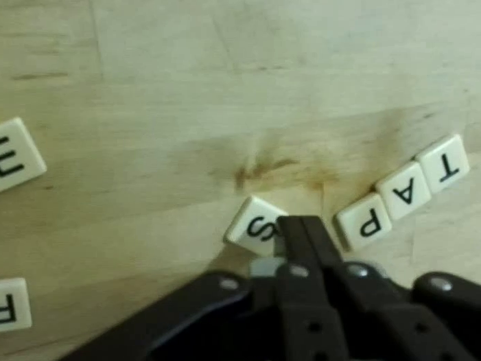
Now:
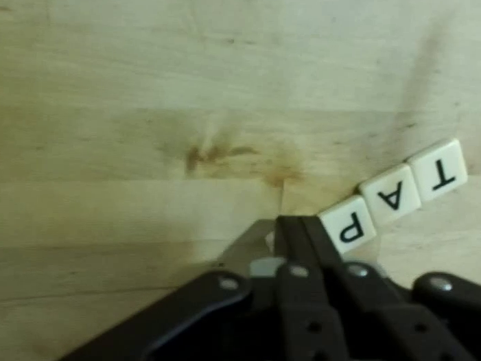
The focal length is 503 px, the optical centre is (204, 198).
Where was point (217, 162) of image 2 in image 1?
[262, 177]
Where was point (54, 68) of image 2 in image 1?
[112, 119]
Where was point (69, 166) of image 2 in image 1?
[133, 202]
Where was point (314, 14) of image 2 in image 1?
[332, 33]
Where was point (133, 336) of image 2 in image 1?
on the gripper
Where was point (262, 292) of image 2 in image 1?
on the gripper
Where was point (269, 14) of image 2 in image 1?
[292, 40]
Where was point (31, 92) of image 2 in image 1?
[93, 143]
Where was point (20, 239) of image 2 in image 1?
[97, 275]
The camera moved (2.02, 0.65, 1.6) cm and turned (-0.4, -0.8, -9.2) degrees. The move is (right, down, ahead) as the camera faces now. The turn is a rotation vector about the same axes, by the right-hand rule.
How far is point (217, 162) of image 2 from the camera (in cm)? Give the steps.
Same point in image 1: (262, 177)
Lens distortion: small
Without the rotation = (262, 177) rotated by (0.4, 0.8, 9.2) degrees = (272, 184)
Parallax in x = 272 − 217 = 55 px
Pixels from centre = 272 − 204 = 68 px
Depth = (focal length × move right − pixels from centre × move ahead) / parallax = (503 × 2.02 − 68 × 1.6) / 55 = (1016.06 − 108.8) / 55 = 907.26 / 55 = 16.5 cm
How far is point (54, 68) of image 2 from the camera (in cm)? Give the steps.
Same point in image 1: (112, 119)
Lens distortion: small
Without the rotation = (112, 119) rotated by (0.4, 0.8, 9.2) degrees = (133, 102)
Parallax in x = 133 − 54 = 79 px
Pixels from centre = 133 − 204 = -71 px
Depth = (focal length × move right − pixels from centre × move ahead) / parallax = (503 × 2.02 − (-71) × 1.6) / 79 = (1016.06 − (-113.6)) / 79 = 1129.66 / 79 = 14.3 cm
